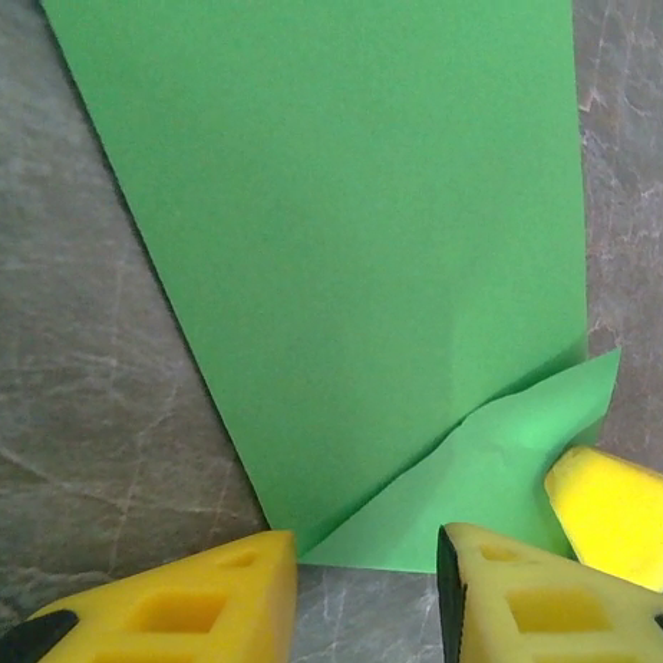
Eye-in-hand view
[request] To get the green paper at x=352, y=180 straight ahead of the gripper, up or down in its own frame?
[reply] up
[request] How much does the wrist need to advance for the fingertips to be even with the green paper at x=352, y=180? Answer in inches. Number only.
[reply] 1.1
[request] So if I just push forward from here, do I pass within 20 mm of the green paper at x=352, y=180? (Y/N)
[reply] N.
